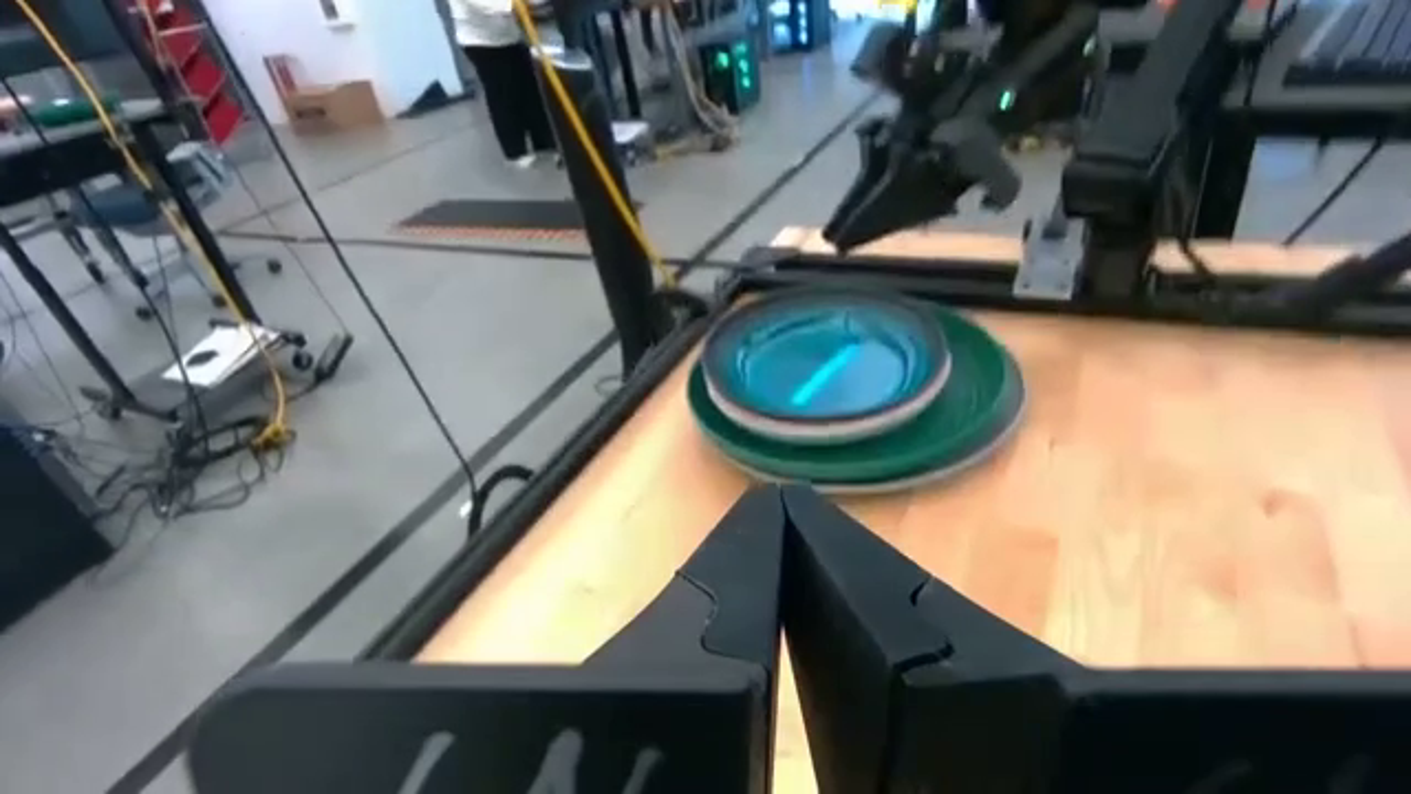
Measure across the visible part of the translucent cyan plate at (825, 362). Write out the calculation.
Real size: about 19.3 cm
Edges: (704, 366), (949, 366)
Apparent size = 949 - 704 = 245 px
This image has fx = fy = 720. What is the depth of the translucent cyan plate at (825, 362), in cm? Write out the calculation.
Depth = focal length * real size / apparent size = 720 * 19.3 / 245 = 56.7 cm
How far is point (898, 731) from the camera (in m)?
0.06
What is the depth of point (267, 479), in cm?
234.1
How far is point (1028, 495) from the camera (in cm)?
49.5
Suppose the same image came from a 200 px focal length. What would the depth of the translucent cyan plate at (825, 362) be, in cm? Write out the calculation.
Depth = focal length * real size / apparent size = 200 * 19.3 / 245 = 15.8 cm
